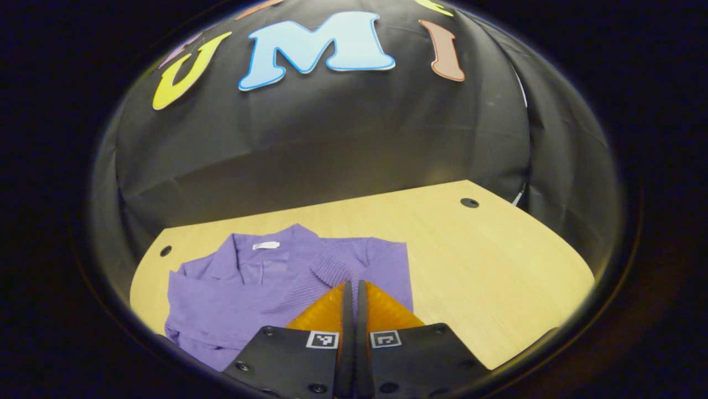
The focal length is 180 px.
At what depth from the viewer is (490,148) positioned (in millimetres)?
464

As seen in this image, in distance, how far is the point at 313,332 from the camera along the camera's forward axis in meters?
0.062

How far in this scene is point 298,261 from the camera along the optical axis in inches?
10.21

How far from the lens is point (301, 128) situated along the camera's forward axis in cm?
36.6

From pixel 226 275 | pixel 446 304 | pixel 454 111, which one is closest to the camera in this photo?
pixel 446 304

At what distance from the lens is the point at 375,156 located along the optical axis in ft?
1.467

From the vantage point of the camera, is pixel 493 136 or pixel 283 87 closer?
pixel 283 87

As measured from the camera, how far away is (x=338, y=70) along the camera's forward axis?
0.986ft

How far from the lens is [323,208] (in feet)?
1.481

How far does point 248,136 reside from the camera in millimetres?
344

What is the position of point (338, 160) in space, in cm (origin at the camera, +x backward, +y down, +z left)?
(-43.2, -12.2, 4.0)

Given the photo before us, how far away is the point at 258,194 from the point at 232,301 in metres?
0.329

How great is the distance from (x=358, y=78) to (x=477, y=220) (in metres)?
0.460

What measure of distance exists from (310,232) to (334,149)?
9.17 inches

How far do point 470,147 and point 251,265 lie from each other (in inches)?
27.33

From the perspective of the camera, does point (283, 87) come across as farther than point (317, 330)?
Yes

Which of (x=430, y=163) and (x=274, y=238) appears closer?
(x=274, y=238)

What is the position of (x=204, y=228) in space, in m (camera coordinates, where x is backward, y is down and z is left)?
(-0.389, 0.085, 0.451)

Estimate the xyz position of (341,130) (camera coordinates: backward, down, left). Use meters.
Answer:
(-0.391, -0.199, 0.031)

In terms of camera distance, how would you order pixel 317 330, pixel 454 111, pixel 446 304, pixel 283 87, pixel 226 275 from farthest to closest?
1. pixel 454 111
2. pixel 283 87
3. pixel 226 275
4. pixel 446 304
5. pixel 317 330

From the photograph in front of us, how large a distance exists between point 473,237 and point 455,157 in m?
0.346

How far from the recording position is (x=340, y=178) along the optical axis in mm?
459

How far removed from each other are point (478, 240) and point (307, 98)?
49.0cm
